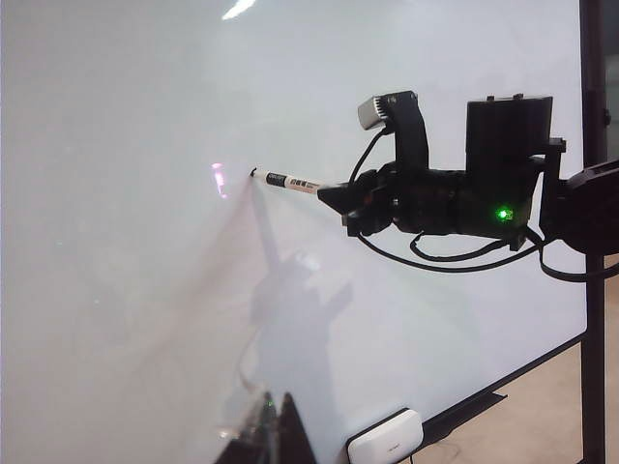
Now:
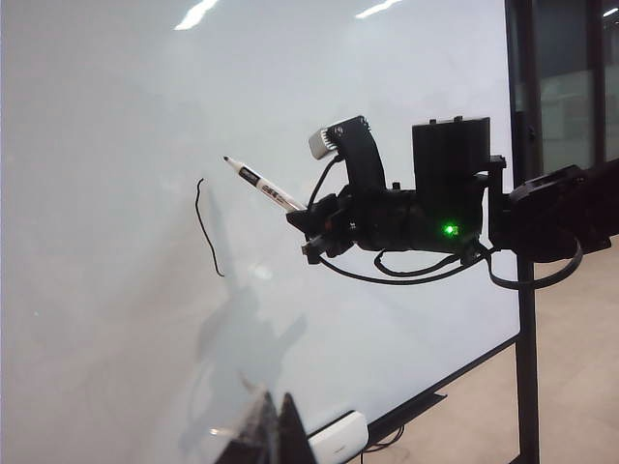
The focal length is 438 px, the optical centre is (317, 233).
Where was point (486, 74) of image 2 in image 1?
[555, 50]
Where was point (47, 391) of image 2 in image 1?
[102, 377]
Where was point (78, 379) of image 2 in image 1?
[132, 367]
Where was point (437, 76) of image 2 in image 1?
[500, 53]
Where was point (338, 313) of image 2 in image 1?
[390, 307]
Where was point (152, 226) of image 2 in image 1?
[202, 215]
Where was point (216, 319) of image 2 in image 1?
[265, 310]
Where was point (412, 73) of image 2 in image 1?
[473, 51]
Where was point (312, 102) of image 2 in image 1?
[365, 85]
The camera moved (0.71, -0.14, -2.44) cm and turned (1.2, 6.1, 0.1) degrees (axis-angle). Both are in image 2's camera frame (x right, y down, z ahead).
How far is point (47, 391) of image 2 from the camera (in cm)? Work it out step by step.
Same point in image 1: (102, 377)
Lens distortion: small
With the camera's turn undone = (102, 377) rotated by (-1.2, -6.1, -0.1) degrees = (39, 397)
Disparity in x = 39 - 47 = -8 px, too small to triangulate
Estimated depth ~ 49.5 cm
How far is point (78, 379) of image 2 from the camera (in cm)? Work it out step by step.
Same point in image 1: (132, 367)
Lens distortion: small
With the camera's turn undone = (132, 367) rotated by (-1.2, -6.1, -0.1) degrees = (73, 385)
Disparity in y = 385 - 379 = 6 px, too small to triangulate
Estimated depth ~ 51.1 cm
